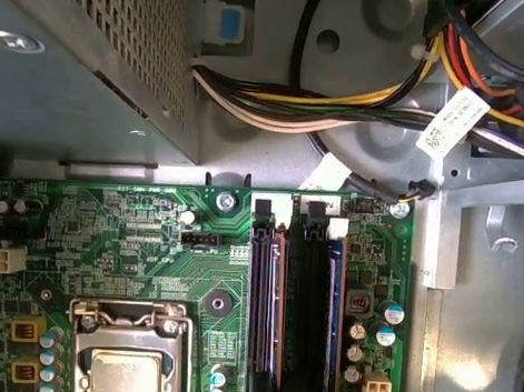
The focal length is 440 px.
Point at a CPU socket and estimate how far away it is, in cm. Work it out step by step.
Position in the image: (134, 345)
Edge pixels: (73, 374), (190, 371)
Apparent span = √((190 - 73)² + (374 - 371)²) = 117 px
True span ≈ 5.0 cm
Depth = focal length · true span / apparent span = 440 · 5.0 / 117 = 18.8 cm
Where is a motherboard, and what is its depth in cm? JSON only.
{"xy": [67, 314], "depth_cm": 19.0}
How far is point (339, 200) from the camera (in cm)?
18.3
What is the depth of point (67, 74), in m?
0.069
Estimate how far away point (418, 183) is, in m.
0.180
